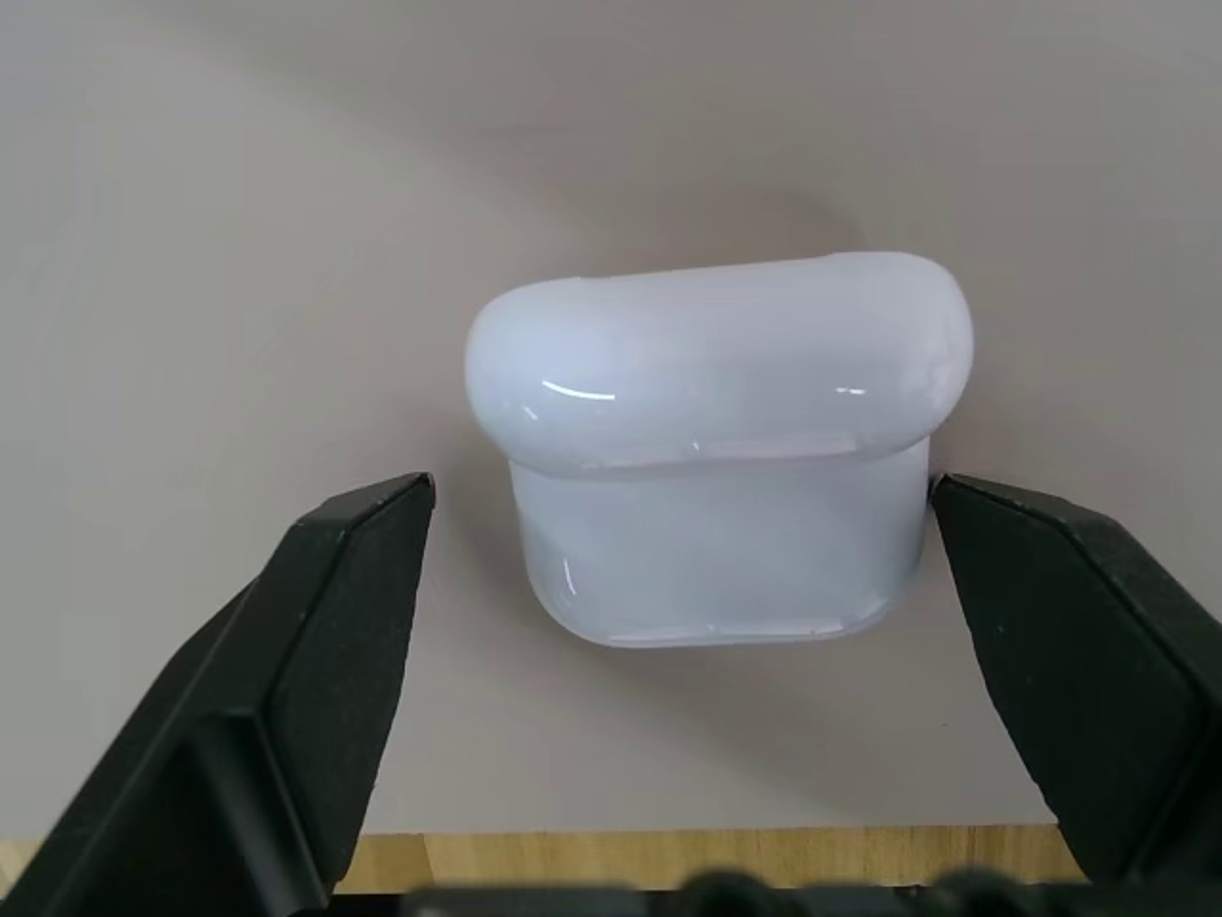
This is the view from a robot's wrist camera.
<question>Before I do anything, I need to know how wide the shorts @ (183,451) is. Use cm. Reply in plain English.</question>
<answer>I can't see the shorts here.</answer>
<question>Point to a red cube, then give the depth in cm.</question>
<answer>There isn't a red cube in this view.</answer>
